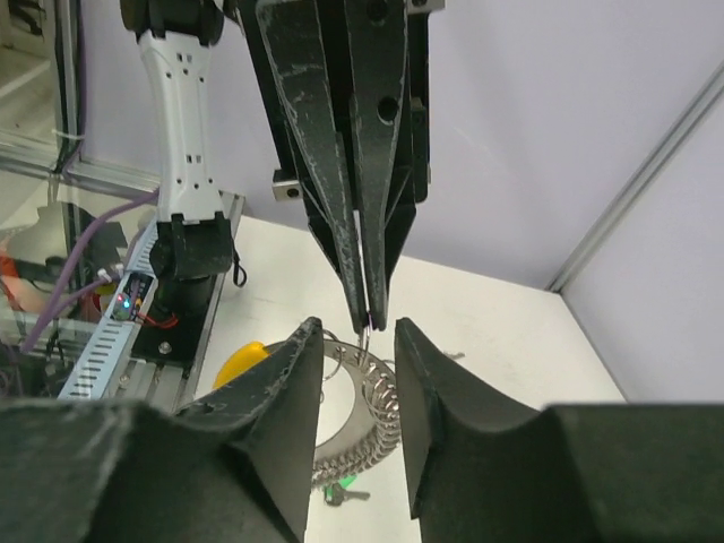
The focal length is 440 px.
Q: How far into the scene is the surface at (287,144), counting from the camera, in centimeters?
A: 20.4 cm
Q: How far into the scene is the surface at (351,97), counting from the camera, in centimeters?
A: 16.1 cm
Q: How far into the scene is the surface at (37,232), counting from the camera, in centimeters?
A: 74.7 cm
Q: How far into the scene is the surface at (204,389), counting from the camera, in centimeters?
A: 50.0 cm
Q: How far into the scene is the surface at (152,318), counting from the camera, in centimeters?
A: 54.5 cm
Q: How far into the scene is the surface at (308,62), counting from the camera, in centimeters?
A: 15.6 cm
